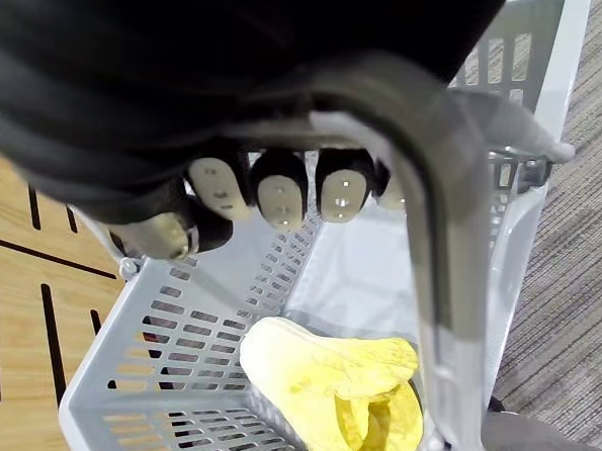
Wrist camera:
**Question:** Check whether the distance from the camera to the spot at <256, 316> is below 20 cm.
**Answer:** No.

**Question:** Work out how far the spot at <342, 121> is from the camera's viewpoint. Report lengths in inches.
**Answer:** 2.2 in.

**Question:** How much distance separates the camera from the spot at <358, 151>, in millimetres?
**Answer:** 86 mm.

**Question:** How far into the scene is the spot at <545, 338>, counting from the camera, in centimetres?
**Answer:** 51.1 cm.

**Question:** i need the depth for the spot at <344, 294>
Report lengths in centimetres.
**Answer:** 34.4 cm.

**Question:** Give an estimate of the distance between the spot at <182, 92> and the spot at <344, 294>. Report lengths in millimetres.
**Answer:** 317 mm.

